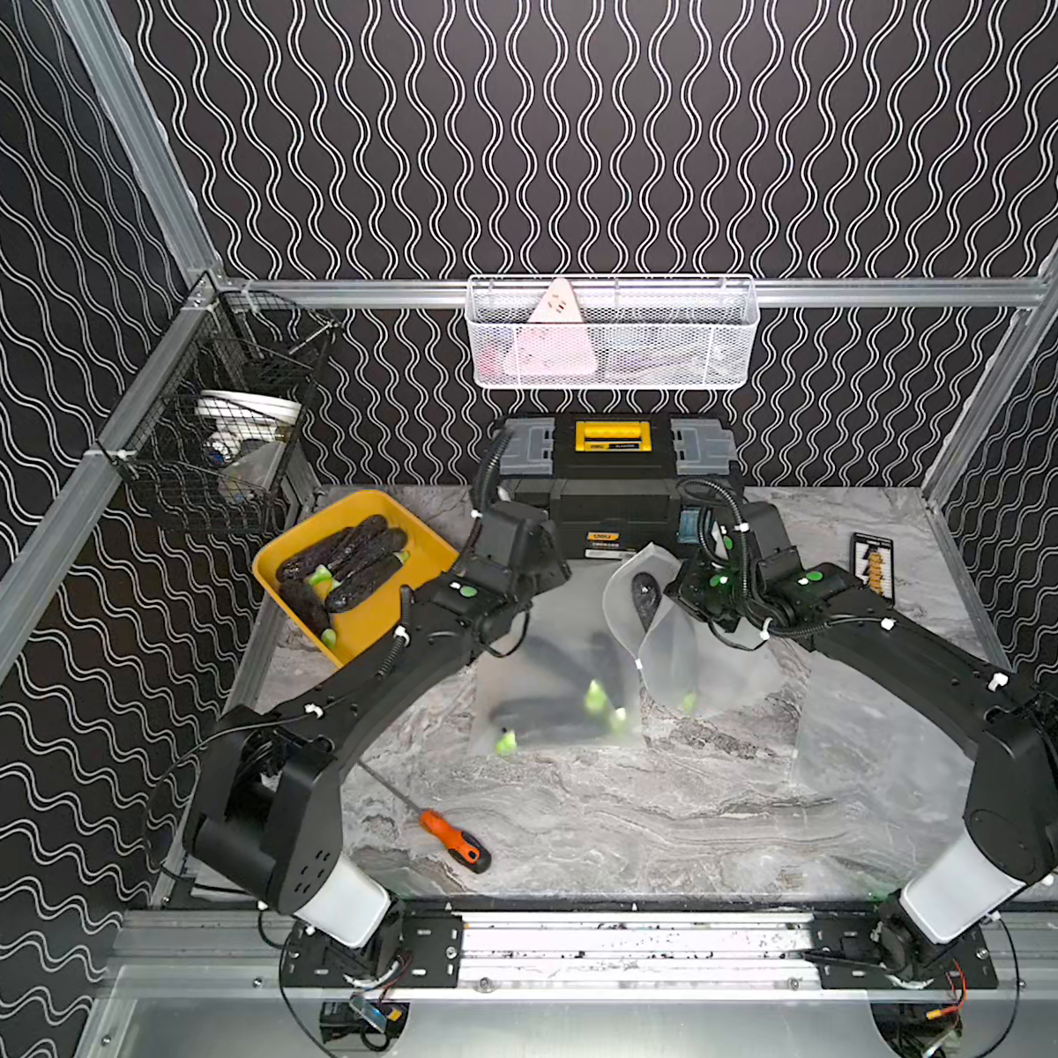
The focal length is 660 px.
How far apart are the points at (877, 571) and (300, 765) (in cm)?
94.4
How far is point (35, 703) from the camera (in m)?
0.649
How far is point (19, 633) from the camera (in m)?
0.593
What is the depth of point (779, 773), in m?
0.897
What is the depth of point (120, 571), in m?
0.773
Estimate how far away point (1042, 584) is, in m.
0.970
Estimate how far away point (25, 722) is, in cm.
63.7
